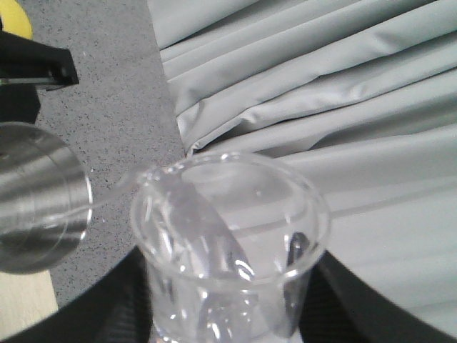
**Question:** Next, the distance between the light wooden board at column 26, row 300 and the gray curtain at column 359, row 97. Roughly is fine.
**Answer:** 46 centimetres

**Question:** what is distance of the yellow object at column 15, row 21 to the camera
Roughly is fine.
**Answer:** 25 centimetres

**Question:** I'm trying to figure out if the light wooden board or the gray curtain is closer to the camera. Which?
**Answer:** the light wooden board

